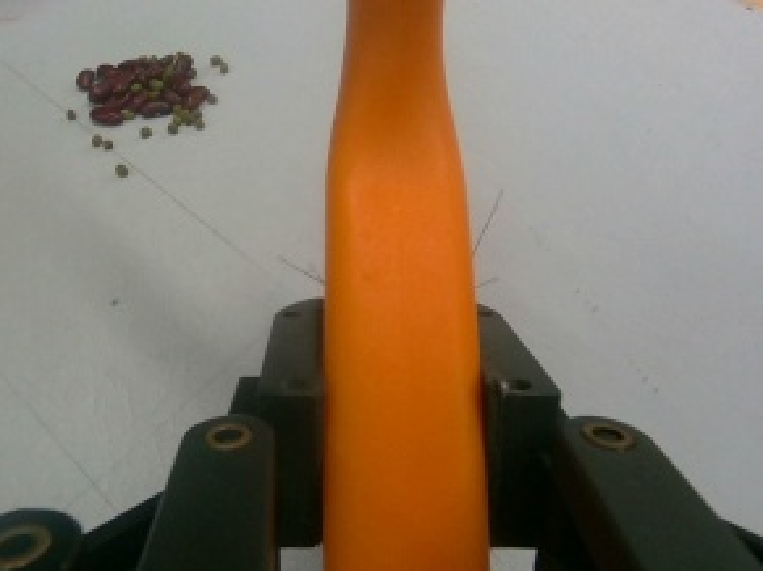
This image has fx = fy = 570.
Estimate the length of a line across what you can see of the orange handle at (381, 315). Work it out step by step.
True size ≈ 2.2 cm
Opposite edges: (325, 317), (472, 312)
Size in pixels = √((472 - 325)² + (317 - 312)²) = 147 px
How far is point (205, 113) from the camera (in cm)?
26.4
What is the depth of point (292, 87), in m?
0.27
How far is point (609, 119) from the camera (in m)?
0.26
